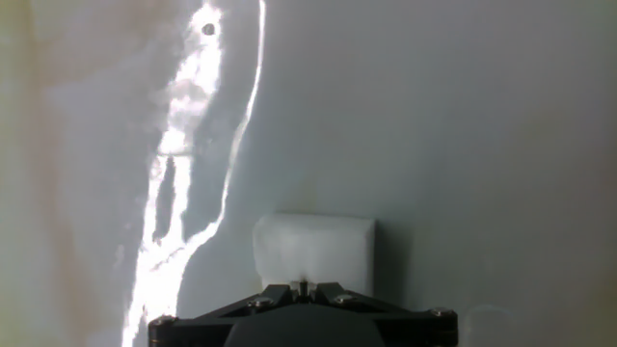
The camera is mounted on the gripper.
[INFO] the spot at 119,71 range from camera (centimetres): 29
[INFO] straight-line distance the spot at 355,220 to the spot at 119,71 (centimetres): 18
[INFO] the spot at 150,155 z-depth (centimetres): 29
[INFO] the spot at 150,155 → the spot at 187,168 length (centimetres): 3
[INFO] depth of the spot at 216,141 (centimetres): 28
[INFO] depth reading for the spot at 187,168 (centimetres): 28
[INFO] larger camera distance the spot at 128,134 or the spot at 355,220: spot at 128,134
